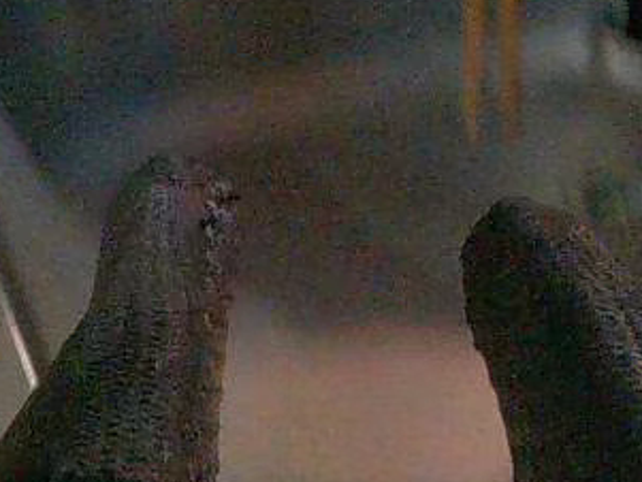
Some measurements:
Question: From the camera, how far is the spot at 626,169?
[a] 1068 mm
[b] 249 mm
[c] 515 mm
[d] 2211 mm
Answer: c

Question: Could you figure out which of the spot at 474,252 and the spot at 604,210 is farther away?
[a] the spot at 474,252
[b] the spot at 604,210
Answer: b

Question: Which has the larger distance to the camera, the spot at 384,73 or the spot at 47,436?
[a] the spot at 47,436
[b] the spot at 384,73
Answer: b

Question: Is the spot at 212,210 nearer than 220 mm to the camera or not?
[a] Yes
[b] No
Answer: a

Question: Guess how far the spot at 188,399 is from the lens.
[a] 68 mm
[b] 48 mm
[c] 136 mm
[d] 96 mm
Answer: a

